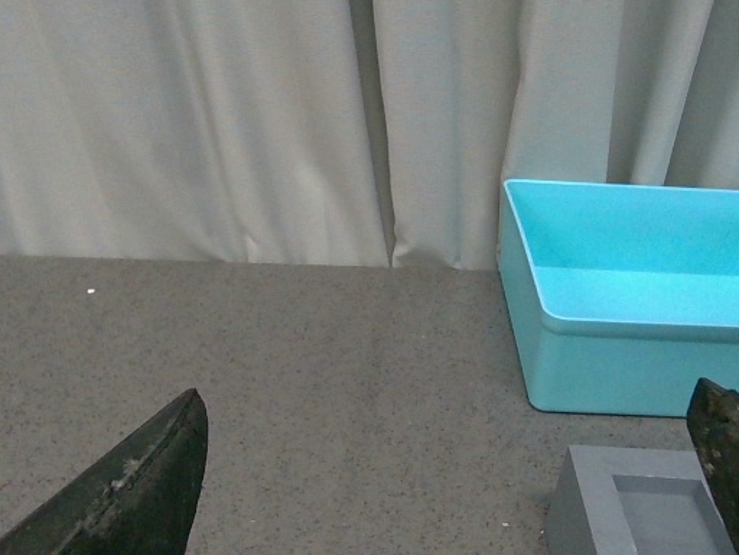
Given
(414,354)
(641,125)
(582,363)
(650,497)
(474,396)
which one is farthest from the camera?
(641,125)

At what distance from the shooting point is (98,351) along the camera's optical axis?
52.3 centimetres

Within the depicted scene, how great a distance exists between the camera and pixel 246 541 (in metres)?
0.36

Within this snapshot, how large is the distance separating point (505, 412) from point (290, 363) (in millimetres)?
190

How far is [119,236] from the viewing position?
0.65m

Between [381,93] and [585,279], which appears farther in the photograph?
[585,279]

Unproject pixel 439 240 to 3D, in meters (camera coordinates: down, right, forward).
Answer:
(-0.039, 0.076, 0.625)

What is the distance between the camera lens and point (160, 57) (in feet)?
1.82

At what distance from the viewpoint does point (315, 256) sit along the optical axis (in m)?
0.65

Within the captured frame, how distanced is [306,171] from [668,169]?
1.265 ft

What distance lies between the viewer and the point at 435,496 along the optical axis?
1.285 feet

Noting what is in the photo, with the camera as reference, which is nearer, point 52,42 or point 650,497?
point 650,497

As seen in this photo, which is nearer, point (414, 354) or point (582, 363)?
point (582, 363)

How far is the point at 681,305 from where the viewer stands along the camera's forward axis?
59.1 cm

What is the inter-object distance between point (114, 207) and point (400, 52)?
1.137 feet

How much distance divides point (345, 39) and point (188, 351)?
31.4 centimetres

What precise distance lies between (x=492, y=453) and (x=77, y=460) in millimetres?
305

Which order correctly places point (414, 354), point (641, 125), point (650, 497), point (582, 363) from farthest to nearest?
1. point (641, 125)
2. point (414, 354)
3. point (582, 363)
4. point (650, 497)

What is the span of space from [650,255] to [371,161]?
0.33 m

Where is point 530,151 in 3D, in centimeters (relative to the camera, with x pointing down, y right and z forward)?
(-12.6, 16.2, 57.7)

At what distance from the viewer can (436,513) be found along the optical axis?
381 millimetres

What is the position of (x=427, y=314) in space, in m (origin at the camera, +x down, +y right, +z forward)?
(0.037, 0.059, 0.578)

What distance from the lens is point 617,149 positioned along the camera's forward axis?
594 millimetres
